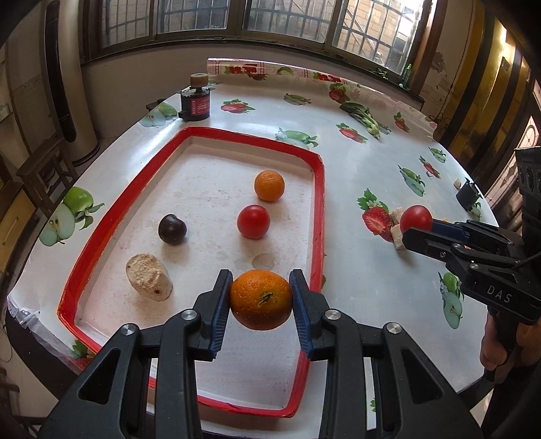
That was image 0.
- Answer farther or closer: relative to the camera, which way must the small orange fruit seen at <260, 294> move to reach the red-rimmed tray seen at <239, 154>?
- farther
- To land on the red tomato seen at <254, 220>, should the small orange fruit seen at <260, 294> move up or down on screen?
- up
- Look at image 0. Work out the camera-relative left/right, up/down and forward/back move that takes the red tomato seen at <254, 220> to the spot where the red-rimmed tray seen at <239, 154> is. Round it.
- 1 inch left, then 4 inches up, then 4 inches forward
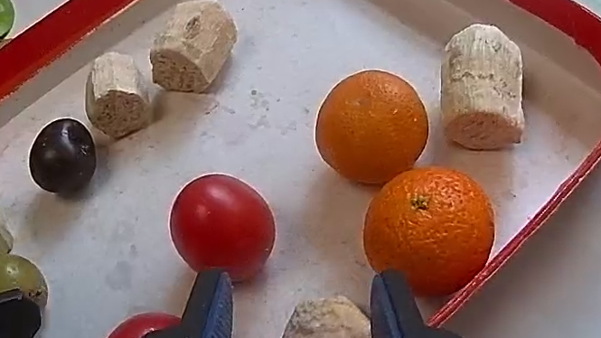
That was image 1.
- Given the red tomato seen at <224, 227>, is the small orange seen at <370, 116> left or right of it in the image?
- right
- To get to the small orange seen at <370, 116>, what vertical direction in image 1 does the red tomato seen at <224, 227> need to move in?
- up
